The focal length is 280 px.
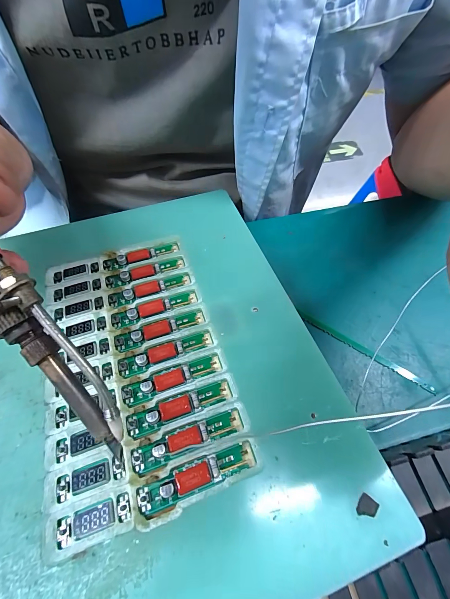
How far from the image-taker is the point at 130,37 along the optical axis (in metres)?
0.166

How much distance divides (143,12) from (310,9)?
3.65 inches

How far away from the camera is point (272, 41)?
15.4cm

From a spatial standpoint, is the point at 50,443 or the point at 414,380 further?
the point at 414,380

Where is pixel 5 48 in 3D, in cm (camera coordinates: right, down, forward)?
(-13.1, -15.1, 16.6)

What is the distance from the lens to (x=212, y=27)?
0.544 ft

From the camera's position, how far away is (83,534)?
11.9 cm

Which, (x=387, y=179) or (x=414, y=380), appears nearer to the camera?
(x=414, y=380)

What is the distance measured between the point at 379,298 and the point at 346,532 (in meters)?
0.163

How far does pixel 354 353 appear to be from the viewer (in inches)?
8.01

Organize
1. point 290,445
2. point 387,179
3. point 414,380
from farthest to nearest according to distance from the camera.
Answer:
point 387,179, point 414,380, point 290,445

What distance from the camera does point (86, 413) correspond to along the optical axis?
0.117 m

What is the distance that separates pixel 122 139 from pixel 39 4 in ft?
0.264

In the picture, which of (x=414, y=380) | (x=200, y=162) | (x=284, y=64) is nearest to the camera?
(x=284, y=64)

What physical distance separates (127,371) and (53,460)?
5.3 centimetres

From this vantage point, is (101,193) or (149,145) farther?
(101,193)

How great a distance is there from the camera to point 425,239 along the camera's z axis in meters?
0.243

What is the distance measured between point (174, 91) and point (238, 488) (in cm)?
24.5

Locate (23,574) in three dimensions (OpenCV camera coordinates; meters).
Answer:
(-0.082, 0.111, 0.112)

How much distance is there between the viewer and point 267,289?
0.631 ft

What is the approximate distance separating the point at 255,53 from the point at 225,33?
2.7 cm

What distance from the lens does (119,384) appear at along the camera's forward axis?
156 millimetres

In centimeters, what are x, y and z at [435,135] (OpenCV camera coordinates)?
(14.6, -11.4, 19.2)
